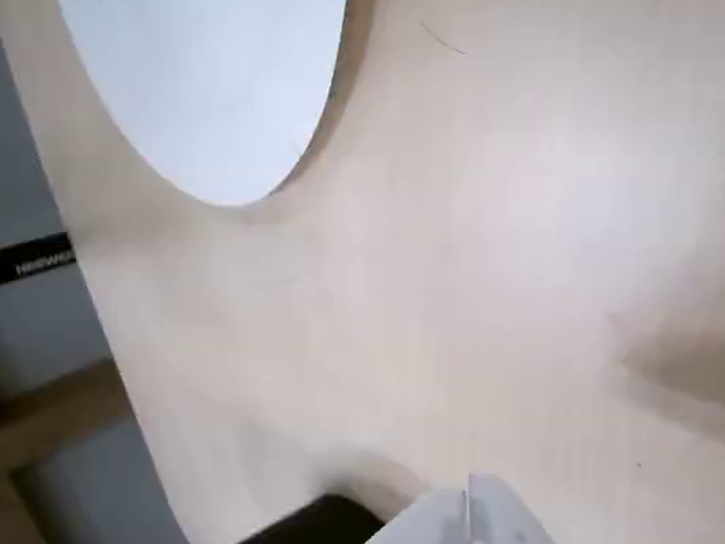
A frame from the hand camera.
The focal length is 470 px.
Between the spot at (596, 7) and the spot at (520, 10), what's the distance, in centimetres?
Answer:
roughly 1.5 centimetres
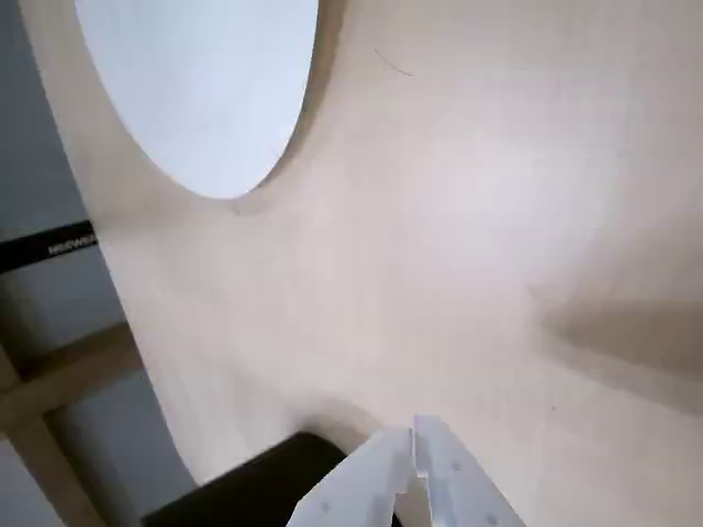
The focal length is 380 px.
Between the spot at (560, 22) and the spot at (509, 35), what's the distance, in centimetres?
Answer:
roughly 1.1 centimetres
